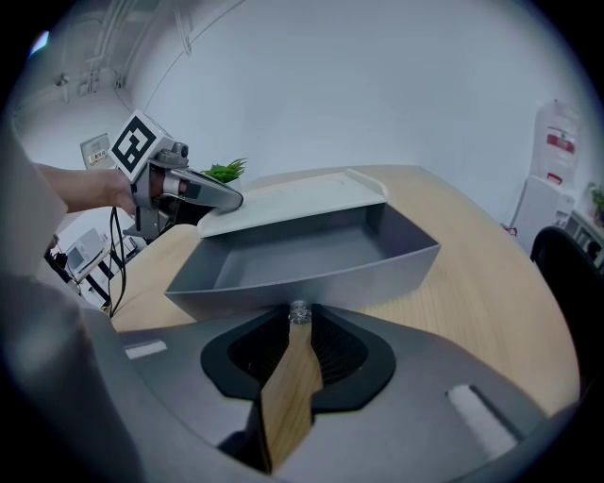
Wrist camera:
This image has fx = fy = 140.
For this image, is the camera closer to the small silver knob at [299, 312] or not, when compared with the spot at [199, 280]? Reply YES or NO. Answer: YES
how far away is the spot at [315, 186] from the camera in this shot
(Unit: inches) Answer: 7.9 inches from the camera.
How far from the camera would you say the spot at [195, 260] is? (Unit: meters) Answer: The spot at [195, 260] sits about 0.136 meters away.
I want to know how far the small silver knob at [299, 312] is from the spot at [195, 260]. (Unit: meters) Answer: Straight line: 0.126 meters.
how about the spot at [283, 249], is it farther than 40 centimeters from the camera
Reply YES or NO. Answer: NO
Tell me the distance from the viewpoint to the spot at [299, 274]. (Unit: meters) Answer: The camera is 0.147 meters from the spot at [299, 274].
